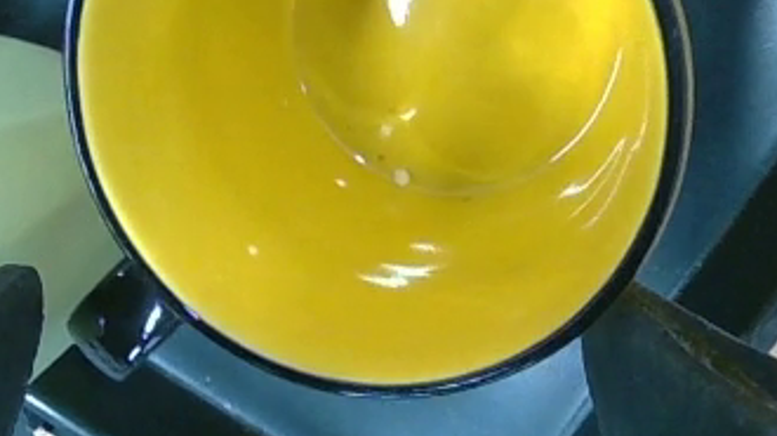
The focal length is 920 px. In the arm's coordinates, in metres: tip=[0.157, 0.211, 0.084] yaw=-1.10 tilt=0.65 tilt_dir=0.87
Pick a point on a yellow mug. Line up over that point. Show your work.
Yellow mug: pixel (382, 83)
Where the gripper would land: (306, 293)
Offset right in the picture ≈ 0.003 m
Offset up in the picture ≈ 0.029 m
Picture right, in the arm's axes = (cos(yaw), sin(yaw)) = (cos(-1.10), sin(-1.10)) = (0.454, -0.891)
Picture up, in the arm's axes = (-sin(yaw), cos(yaw)) = (0.891, 0.454)
Move = offset right × picture right + offset up × picture up = 0.003 × (0.454, -0.891) + 0.029 × (0.891, 0.454) = (0.027, 0.010) m
Target = tip + move = (0.157, 0.211) + (0.027, 0.010) = (0.184, 0.221) m
Distance to move = √(0.027² + 0.010²) = 0.029 m
Already lined up (within 0.02 m)? 0.029 ≥ 0.02, so no
